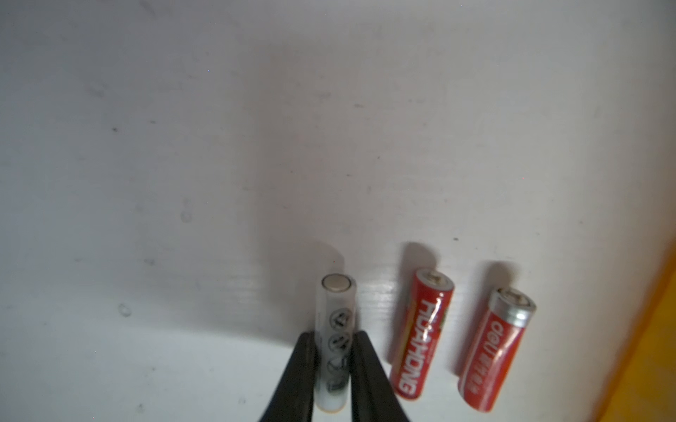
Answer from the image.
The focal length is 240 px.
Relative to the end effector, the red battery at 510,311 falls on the right.
